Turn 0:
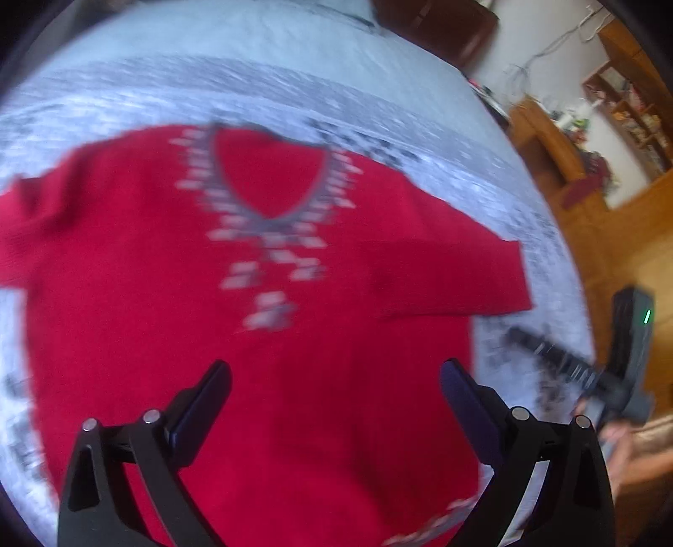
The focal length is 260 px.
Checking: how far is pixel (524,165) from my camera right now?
75cm.
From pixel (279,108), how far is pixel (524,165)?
99cm.
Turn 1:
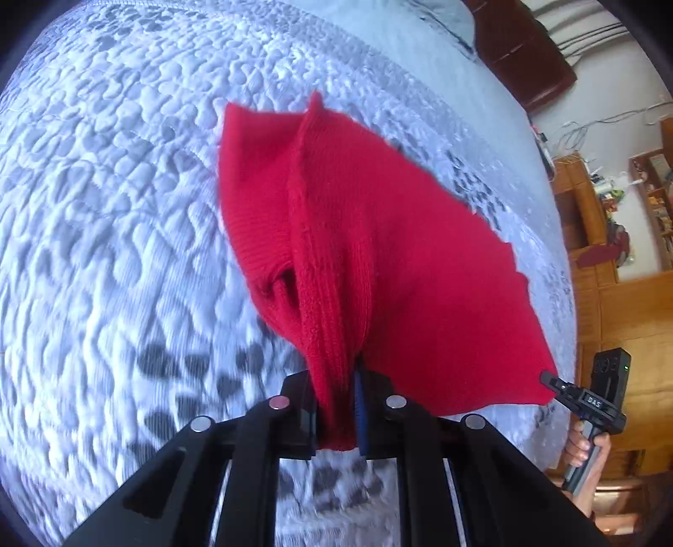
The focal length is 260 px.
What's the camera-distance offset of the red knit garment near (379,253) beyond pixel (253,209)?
3cm.
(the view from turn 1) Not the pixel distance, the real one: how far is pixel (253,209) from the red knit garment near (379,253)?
8cm.
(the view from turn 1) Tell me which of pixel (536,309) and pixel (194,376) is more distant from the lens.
Pixel (536,309).
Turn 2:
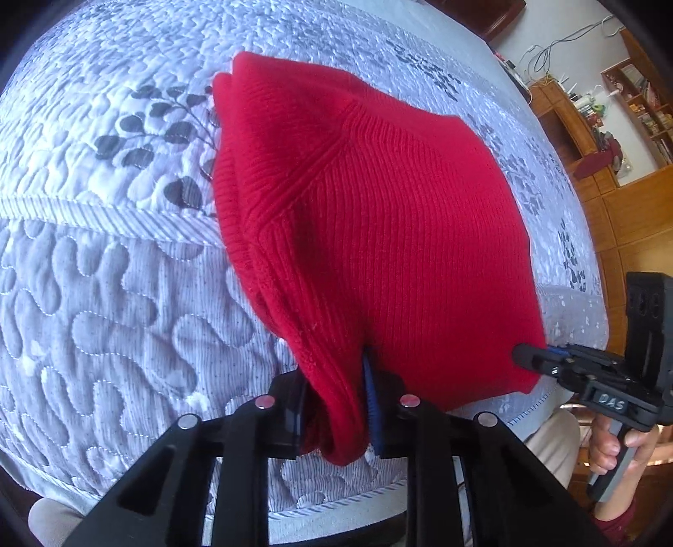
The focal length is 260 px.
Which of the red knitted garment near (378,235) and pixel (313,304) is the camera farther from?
The red knitted garment near (378,235).
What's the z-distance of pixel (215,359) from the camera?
10cm.
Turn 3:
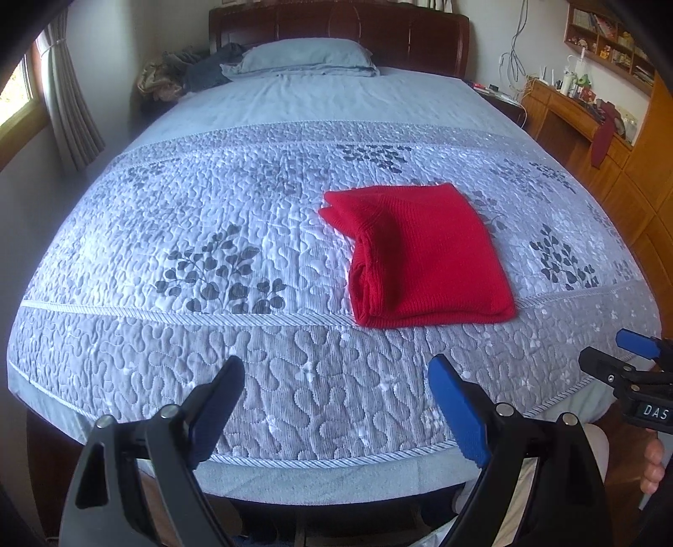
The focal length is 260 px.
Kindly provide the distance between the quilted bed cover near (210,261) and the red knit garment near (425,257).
30cm.
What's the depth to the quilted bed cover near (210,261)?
34cm.
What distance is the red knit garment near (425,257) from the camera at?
32cm.
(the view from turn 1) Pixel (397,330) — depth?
17cm.
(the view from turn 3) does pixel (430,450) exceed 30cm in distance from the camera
No.
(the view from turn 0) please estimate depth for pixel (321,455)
16cm.
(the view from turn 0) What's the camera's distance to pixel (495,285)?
33cm.
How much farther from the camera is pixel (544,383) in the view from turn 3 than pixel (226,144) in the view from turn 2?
14cm.
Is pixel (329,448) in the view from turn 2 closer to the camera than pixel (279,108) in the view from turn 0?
Yes.
